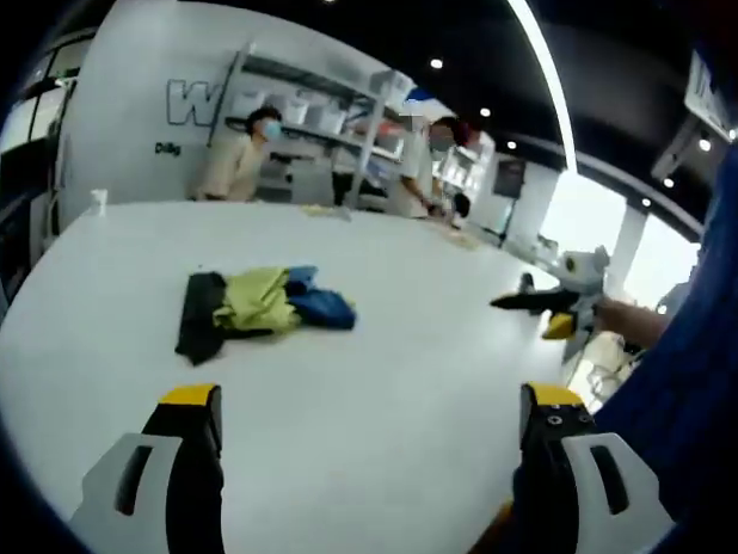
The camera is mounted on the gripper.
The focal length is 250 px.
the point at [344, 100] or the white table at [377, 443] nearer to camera The white table at [377, 443].
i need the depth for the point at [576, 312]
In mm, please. Roughly 250 millimeters.
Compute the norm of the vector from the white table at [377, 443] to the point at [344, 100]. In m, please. Roughly 3.32 meters.
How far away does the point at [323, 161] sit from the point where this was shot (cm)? Roughly 283 centimeters.
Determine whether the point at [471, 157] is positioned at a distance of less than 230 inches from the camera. Yes.
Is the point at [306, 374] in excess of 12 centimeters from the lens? Yes.
